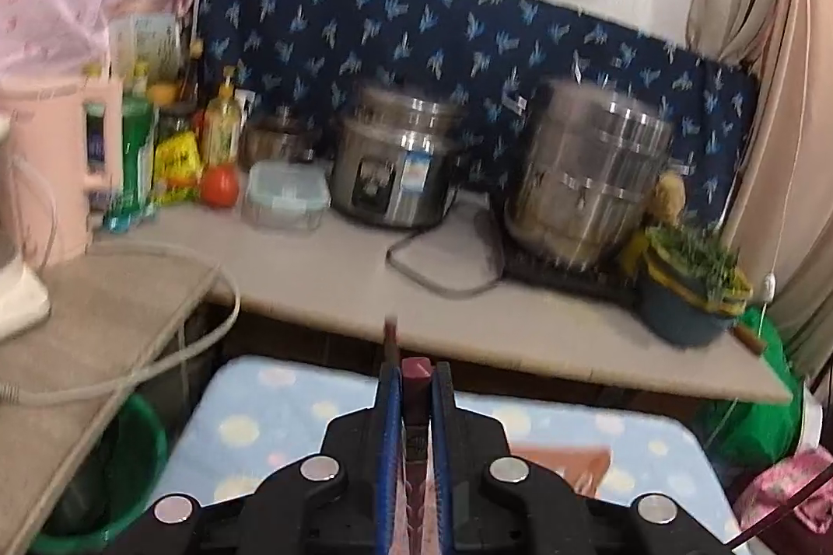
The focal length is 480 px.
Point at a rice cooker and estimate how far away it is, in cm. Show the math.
Pixel: (399, 167)
Endpoints: (380, 225), (409, 93)
Size in the image = √((409 − 380)² + (225 − 93)²) = 135 px
Real size ≈ 25.2 cm
Distance from the camera = focal length × real size / size in the image = 480 × 25.2 / 135 = 89.6 cm
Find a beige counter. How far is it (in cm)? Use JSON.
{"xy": [531, 315], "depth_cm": 77.1}
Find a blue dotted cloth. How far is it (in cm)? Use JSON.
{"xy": [274, 431], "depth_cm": 49.0}
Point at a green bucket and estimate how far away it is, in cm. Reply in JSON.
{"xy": [119, 486], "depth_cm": 55.9}
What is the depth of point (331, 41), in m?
1.046
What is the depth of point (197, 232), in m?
0.756
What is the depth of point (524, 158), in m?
0.851
